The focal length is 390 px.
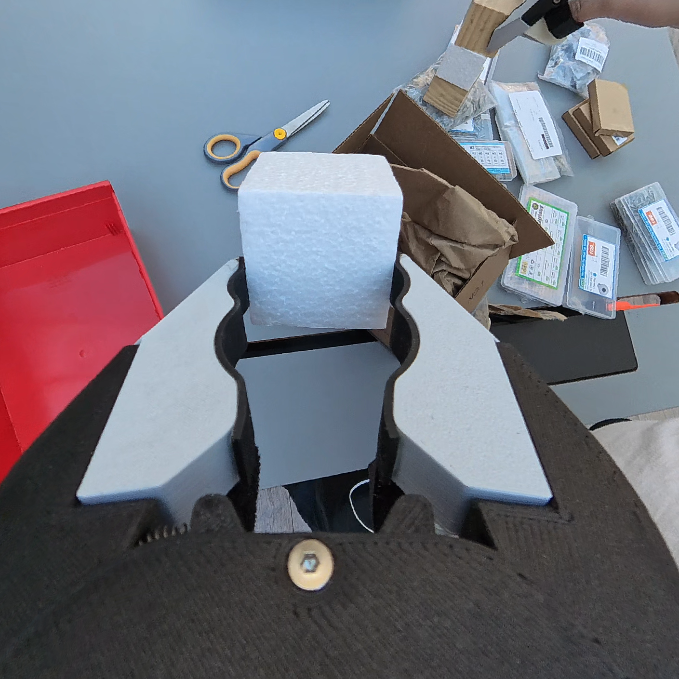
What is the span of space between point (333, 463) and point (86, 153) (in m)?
0.506

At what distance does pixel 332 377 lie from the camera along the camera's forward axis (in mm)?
517

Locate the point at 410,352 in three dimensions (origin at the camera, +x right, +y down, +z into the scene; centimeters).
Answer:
(1.7, 0.2, 9.5)

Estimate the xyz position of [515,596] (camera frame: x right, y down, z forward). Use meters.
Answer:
(0.021, 0.031, 0.052)

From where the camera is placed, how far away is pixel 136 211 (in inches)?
18.51

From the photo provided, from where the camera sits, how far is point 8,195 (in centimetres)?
43.6

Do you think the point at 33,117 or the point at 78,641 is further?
the point at 33,117

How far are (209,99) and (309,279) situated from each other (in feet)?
1.700

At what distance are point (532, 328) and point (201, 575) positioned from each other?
0.622 meters

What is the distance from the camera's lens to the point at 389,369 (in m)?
0.536

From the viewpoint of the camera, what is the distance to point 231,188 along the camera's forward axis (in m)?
0.489

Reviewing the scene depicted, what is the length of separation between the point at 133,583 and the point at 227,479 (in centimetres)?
2.5

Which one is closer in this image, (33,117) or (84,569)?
(84,569)

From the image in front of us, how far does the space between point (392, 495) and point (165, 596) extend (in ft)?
1.395

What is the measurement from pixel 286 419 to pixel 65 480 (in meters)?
0.441

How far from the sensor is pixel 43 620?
0.048m

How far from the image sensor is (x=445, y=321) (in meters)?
0.100

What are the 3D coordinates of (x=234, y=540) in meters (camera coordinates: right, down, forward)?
(-0.014, 0.027, 0.056)

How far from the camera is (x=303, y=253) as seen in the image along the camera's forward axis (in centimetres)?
12.0

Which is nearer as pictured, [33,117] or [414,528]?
[414,528]

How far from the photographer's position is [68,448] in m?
0.070
